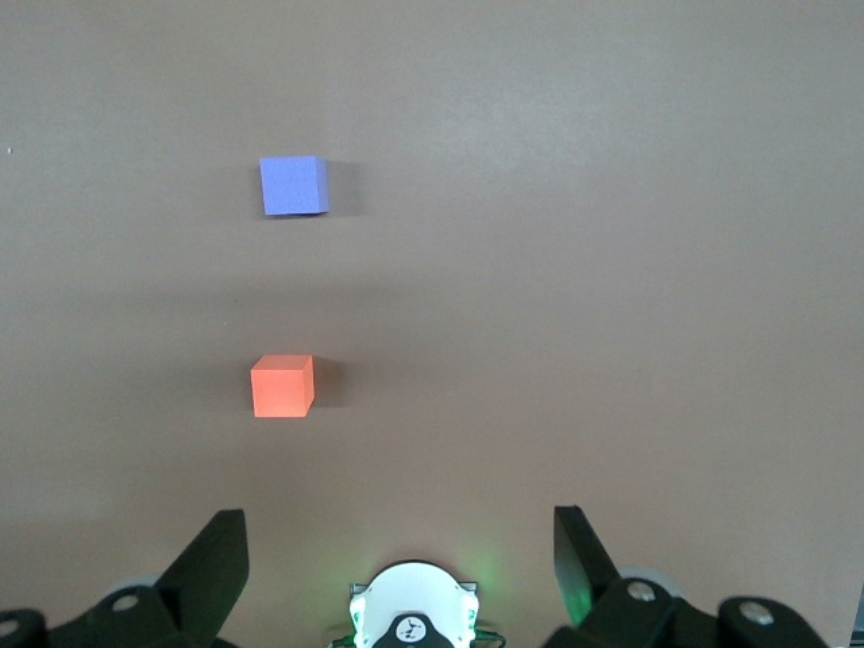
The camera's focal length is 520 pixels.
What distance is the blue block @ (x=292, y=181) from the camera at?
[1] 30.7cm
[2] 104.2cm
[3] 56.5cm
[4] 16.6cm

3

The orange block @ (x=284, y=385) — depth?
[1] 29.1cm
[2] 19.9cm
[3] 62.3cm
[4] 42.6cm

3

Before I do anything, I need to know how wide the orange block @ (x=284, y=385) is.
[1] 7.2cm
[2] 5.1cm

1

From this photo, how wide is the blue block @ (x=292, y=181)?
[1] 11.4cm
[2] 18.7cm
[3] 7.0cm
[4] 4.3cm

3

